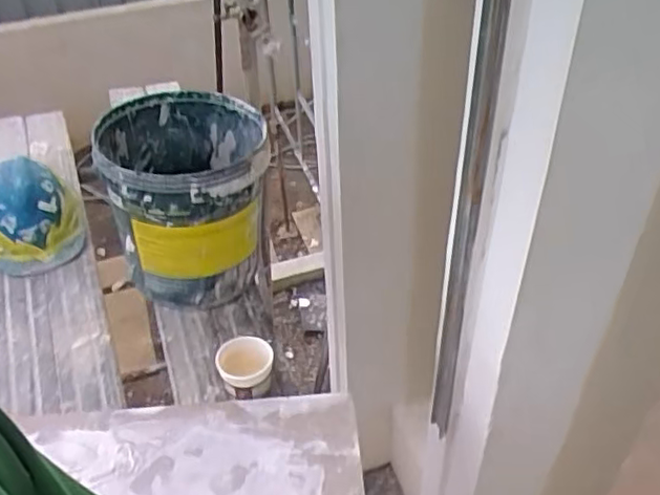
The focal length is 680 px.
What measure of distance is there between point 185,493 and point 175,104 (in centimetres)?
75.2

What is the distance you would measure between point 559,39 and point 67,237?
1098 mm

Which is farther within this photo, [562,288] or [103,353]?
[103,353]

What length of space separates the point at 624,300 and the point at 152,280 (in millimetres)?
863

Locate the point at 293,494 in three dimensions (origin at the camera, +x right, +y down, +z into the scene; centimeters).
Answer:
(-5.5, 37.0, 102.3)

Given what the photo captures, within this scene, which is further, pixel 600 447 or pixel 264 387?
pixel 600 447

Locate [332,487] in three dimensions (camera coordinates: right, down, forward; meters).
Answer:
(0.003, 0.362, 1.032)

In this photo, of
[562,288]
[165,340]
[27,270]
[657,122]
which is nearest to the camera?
[657,122]

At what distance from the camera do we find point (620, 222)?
0.891 m

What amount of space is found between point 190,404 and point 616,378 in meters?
0.802

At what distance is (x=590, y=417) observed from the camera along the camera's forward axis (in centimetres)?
139.1

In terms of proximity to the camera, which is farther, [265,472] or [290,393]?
[290,393]

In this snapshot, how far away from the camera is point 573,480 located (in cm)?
156.4

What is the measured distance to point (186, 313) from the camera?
53.03 inches

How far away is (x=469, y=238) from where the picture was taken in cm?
101.5

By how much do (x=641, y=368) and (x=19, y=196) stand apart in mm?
1265

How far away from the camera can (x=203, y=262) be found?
4.170 ft

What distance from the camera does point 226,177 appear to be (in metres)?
1.160

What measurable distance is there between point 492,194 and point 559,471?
87.1 cm

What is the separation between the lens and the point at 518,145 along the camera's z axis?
85.8 cm

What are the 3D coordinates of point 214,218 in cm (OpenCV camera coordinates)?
(-20.4, -5.1, 120.4)

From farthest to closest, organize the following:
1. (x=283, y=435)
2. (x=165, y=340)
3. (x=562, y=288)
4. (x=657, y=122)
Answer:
(x=165, y=340)
(x=283, y=435)
(x=562, y=288)
(x=657, y=122)

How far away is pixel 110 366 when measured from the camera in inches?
49.03
